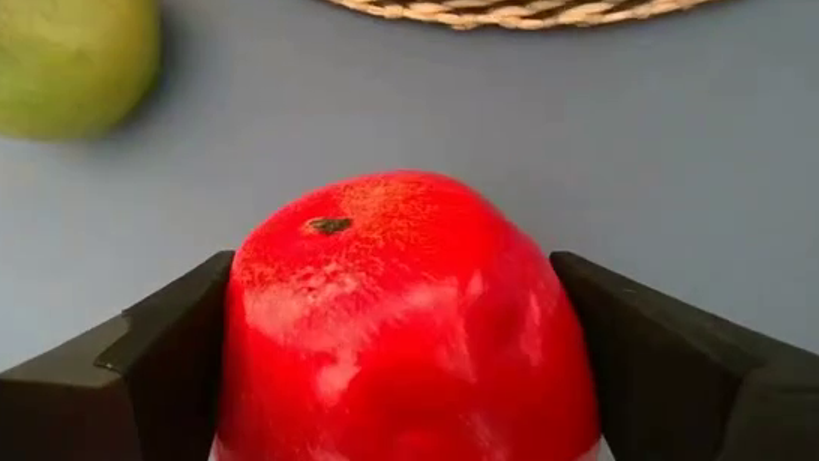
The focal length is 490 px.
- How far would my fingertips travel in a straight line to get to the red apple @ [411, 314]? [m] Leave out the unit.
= 0.039
